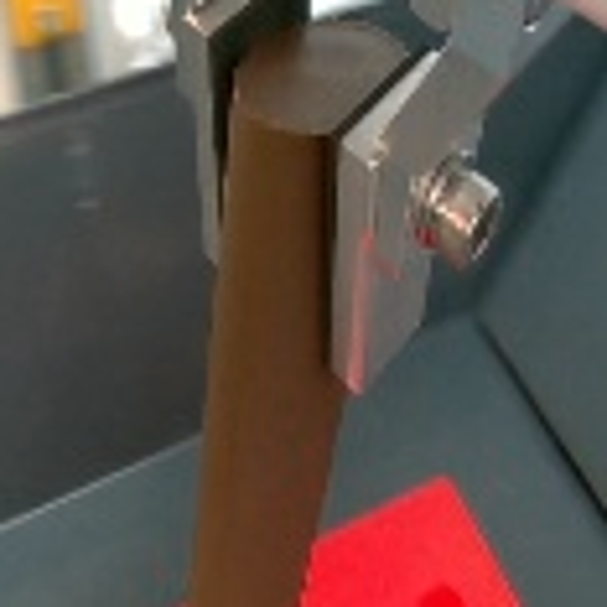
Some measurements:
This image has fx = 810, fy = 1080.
> How far from the camera would you say the spot at pixel [412, 583] is?
Options: 98 cm | 34 cm | 58 cm | 20 cm
34 cm
> depth of the spot at pixel [485, 199]
Options: 12 cm | 25 cm
12 cm
> Quick check: how far is the spot at pixel [599, 116] from the spot at pixel [28, 101]?
Options: 45 cm | 31 cm
31 cm
> What's the camera's distance to the spot at pixel [443, 562]?
Options: 10 cm | 19 cm | 35 cm
35 cm
> The spot at pixel [28, 95] is it farther from camera than the spot at pixel [599, 116]?
Options: Yes | No
No
